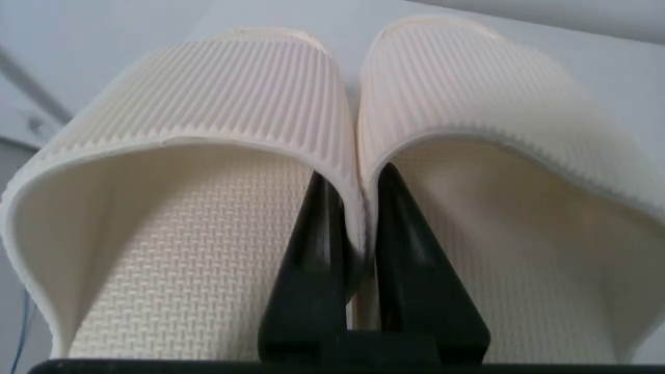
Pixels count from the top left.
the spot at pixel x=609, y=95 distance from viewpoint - 254 mm.
